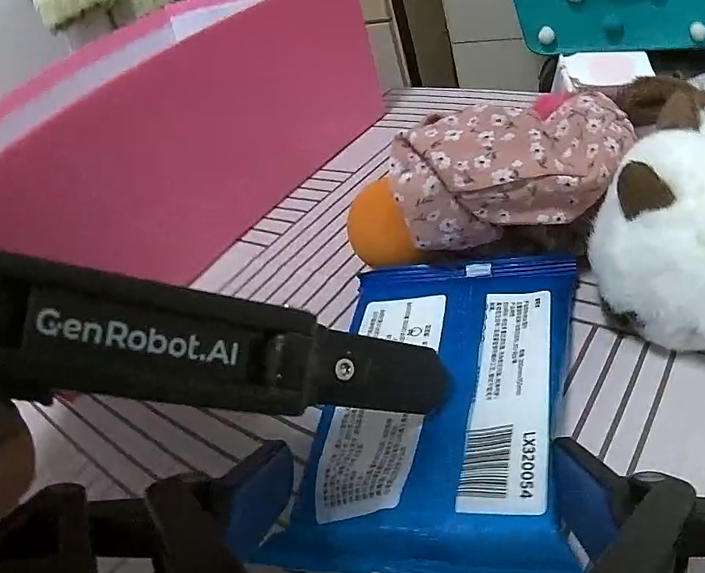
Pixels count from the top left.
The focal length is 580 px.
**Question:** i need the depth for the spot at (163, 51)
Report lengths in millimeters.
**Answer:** The distance between the camera and the spot at (163, 51) comes out to 246 millimetres.

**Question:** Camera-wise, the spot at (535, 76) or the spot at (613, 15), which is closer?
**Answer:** From the camera's viewpoint, the closer of the spot at (535, 76) and the spot at (613, 15) is the spot at (613, 15).

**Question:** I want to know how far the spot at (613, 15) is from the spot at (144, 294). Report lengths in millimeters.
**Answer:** The estimated distance from the spot at (144, 294) to the spot at (613, 15) is 831 millimetres.

